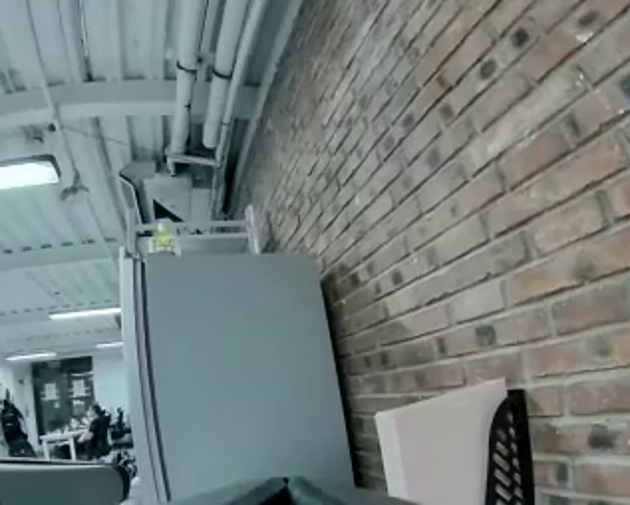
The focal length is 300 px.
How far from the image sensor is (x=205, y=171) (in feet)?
6.680

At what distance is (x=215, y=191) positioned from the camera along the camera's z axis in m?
2.060

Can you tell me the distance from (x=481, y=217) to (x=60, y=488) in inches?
23.86

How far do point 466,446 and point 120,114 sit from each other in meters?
2.050

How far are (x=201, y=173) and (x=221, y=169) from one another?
21.9 cm

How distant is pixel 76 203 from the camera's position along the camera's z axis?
68.18 inches

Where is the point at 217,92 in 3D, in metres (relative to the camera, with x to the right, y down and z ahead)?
(-0.444, -0.786, 1.392)

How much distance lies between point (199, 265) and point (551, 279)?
2.433 ft

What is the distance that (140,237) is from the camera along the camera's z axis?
1333 millimetres

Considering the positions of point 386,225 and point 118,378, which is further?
point 118,378

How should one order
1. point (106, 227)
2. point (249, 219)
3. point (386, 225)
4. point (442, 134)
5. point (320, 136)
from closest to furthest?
point (442, 134), point (386, 225), point (320, 136), point (249, 219), point (106, 227)

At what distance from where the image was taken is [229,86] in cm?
137.8

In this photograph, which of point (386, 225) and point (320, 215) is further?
point (320, 215)

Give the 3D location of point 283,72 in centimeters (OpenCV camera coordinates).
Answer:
(-12.9, -81.9, 133.0)

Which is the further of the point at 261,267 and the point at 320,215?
the point at 320,215

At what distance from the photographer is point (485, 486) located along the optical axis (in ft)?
1.006

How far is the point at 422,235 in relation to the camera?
626 mm

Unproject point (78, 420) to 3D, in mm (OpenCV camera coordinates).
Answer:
(-3119, 2025, 2804)

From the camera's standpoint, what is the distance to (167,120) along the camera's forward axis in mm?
1909

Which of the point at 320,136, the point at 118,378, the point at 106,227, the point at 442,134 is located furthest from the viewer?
the point at 118,378

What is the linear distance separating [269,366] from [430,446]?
483mm

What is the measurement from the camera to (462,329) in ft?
1.707

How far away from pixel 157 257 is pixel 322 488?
0.757m
